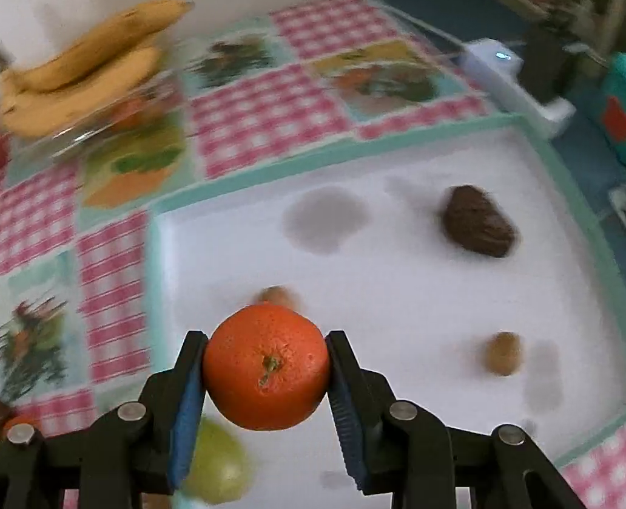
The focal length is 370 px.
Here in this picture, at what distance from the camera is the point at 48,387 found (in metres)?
0.212

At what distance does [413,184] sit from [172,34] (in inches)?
13.43

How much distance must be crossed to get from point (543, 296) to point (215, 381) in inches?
8.47

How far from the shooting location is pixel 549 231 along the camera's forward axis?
0.759ft

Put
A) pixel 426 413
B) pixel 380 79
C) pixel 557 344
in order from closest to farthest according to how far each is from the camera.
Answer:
pixel 426 413
pixel 557 344
pixel 380 79

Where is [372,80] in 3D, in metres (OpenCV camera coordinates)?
(0.057, -0.155, 0.307)

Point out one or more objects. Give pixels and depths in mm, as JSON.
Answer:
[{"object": "white tray", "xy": [385, 265], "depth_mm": 231}, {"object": "dark wrinkled fruit", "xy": [478, 220], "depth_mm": 208}]

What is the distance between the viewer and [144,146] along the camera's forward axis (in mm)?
301

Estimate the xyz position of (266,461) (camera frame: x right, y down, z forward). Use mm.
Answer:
(-23, 117, 186)

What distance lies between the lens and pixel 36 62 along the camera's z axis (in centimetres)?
31.9

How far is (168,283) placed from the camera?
23.2cm

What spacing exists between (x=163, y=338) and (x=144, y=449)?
0.148 m

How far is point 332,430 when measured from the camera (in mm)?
191

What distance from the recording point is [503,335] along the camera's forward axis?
0.189 m

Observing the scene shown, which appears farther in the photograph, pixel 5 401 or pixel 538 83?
pixel 538 83

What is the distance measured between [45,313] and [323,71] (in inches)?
12.89

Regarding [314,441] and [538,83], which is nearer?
[314,441]

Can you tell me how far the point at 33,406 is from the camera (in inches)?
8.09
